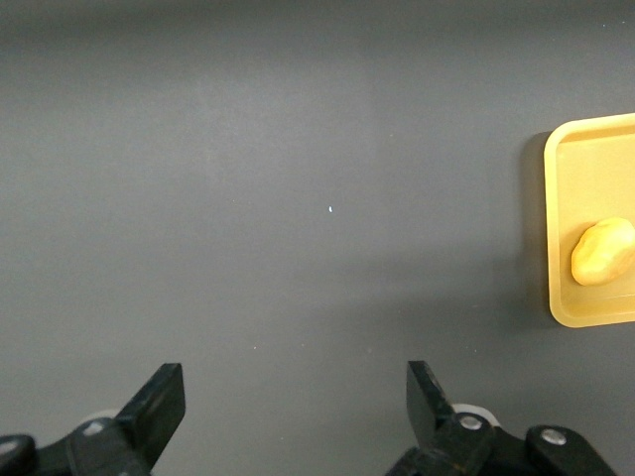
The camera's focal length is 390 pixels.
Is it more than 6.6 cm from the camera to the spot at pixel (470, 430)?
yep
